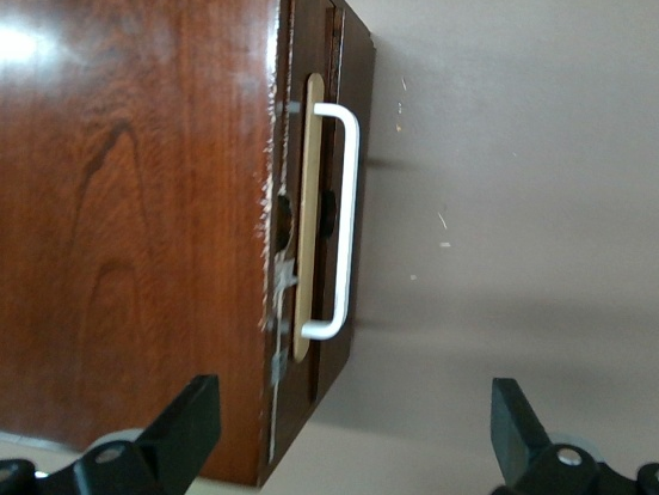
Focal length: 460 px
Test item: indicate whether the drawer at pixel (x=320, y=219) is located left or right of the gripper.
left
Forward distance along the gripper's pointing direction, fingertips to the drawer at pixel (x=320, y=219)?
185 mm
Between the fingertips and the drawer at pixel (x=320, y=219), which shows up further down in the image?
the fingertips
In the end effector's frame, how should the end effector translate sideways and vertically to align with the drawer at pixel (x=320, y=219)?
left: 39 mm / up: 42 mm
